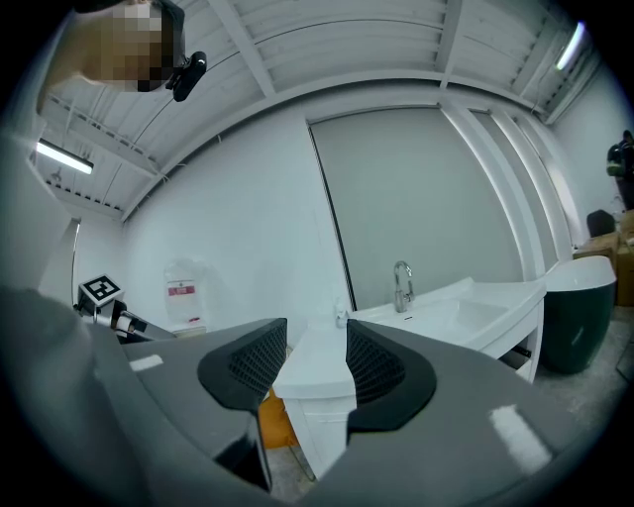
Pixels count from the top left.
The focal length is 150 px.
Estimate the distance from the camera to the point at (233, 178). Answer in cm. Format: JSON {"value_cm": 110.5}
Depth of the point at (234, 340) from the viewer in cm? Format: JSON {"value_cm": 6.0}
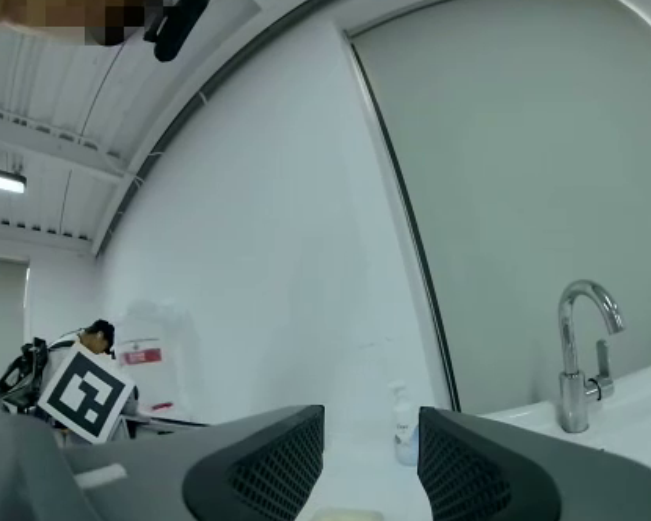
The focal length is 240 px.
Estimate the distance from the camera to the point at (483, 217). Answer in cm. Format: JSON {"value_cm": 54.3}
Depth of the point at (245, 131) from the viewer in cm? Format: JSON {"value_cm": 101.8}
